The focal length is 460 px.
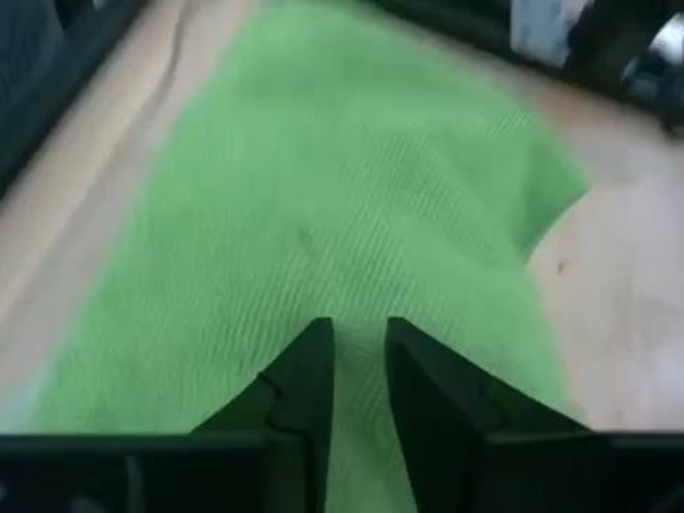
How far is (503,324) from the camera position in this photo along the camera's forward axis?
136 mm

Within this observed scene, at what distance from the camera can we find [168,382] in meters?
0.117

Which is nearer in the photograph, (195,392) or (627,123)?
(195,392)

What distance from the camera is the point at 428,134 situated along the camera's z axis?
0.531 feet

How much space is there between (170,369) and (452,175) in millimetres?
107

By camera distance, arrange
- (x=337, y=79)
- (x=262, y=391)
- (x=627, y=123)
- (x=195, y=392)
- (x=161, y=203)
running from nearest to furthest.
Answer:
(x=262, y=391) → (x=195, y=392) → (x=161, y=203) → (x=337, y=79) → (x=627, y=123)

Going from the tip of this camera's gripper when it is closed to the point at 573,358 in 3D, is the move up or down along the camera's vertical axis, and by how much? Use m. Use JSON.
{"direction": "down", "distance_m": 0.041}

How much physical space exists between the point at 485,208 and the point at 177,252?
0.101 metres

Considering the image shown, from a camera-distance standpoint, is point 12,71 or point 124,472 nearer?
point 124,472

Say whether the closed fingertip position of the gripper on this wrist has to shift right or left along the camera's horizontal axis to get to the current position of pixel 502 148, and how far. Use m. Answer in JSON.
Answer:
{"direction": "right", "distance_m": 0.053}

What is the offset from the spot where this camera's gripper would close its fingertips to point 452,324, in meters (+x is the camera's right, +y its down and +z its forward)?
(0.026, -0.001, 0.019)

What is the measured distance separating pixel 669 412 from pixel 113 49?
1.370 ft

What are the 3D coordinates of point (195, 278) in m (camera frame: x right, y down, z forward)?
(-0.042, 0.006, 0.129)

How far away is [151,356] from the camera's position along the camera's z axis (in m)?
0.121

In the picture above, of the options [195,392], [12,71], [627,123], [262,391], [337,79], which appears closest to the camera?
[262,391]

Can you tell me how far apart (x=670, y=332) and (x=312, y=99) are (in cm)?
28.3

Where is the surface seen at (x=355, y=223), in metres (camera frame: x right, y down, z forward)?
(0.004, -0.010, 0.137)

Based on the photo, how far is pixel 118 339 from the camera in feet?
0.406

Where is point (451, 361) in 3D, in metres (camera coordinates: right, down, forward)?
(0.019, 0.018, 0.081)

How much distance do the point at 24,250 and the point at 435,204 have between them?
21.1 centimetres

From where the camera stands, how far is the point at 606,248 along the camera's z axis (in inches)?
12.85

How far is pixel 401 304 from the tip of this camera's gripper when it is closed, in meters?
0.021

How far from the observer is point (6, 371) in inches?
7.97

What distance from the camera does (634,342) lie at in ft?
0.966

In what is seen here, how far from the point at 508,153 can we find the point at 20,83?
0.278 m

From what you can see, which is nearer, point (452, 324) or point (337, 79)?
point (452, 324)

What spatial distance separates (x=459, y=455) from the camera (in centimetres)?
6.5
